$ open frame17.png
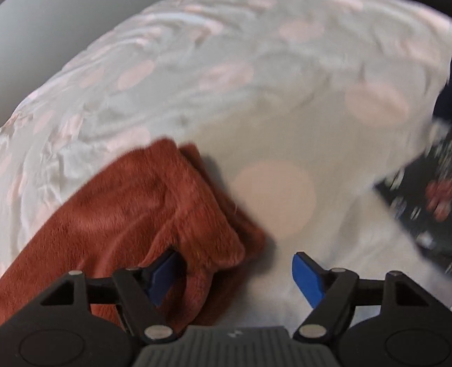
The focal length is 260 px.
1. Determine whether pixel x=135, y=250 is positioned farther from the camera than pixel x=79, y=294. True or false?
True.
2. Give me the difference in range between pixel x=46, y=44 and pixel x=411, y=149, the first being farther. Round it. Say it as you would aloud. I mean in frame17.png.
Ninety-two centimetres.
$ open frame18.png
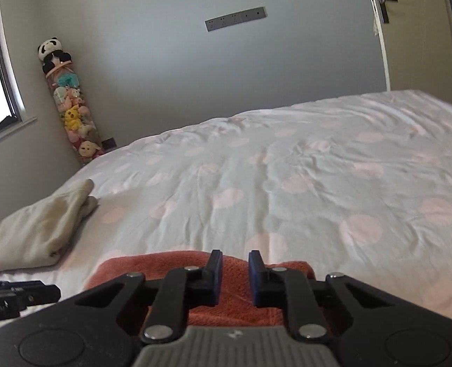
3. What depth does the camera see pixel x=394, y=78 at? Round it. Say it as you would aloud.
One hundred forty-two centimetres.
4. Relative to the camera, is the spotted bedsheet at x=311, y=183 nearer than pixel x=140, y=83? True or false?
True.
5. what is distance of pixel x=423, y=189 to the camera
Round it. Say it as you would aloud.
Thirty-eight centimetres.
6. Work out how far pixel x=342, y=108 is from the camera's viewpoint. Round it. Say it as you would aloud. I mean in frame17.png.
Twenty-three centimetres.
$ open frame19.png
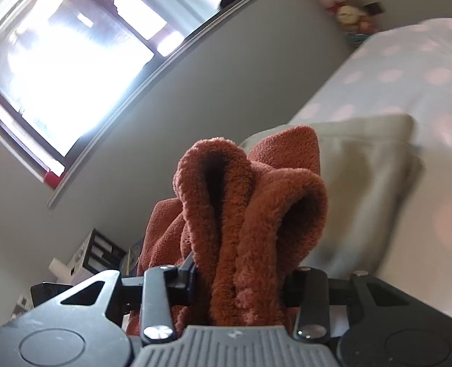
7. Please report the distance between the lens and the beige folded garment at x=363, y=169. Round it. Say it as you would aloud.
Thirty-three centimetres.
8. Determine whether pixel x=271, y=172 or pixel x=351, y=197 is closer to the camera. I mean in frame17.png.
Pixel x=351, y=197.
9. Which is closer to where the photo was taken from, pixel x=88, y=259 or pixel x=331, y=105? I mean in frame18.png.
Pixel x=88, y=259.
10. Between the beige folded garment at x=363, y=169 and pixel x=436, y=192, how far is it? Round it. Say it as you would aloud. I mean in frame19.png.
Twelve centimetres.
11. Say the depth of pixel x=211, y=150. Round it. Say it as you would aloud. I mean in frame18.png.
Eighty-four centimetres.
